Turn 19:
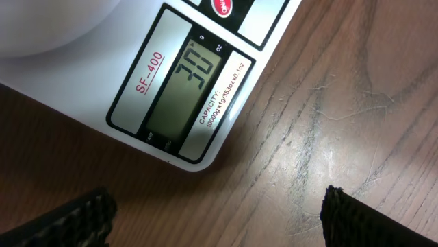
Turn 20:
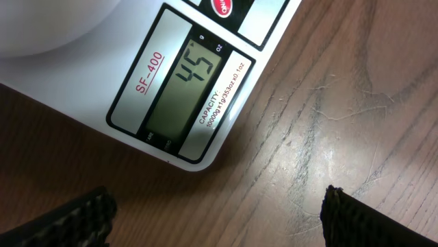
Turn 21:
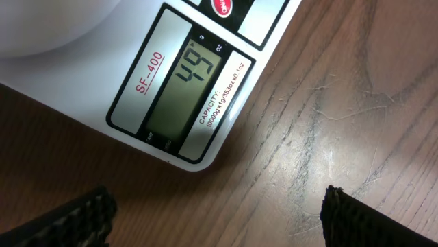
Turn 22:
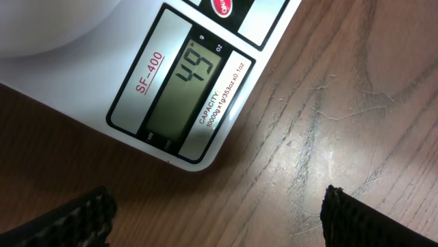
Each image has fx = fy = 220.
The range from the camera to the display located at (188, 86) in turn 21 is 4.8 in.
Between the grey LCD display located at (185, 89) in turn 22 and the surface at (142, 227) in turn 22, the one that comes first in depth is the grey LCD display located at (185, 89) in turn 22.
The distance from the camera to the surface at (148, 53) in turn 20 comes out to 4.5 in.
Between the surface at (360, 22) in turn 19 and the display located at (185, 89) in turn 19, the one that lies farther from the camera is the surface at (360, 22) in turn 19.
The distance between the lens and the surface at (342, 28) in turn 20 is 5.6 in.
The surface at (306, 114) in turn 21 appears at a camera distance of 5.9 in.
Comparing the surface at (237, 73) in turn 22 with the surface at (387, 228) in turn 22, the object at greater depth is the surface at (237, 73) in turn 22.
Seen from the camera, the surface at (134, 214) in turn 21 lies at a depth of 5.8 in.
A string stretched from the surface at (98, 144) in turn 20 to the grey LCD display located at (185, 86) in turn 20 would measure 2.7 in.
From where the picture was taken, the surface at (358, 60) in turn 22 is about 5.8 in away.
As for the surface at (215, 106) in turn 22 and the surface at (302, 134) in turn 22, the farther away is the surface at (302, 134) in turn 22.
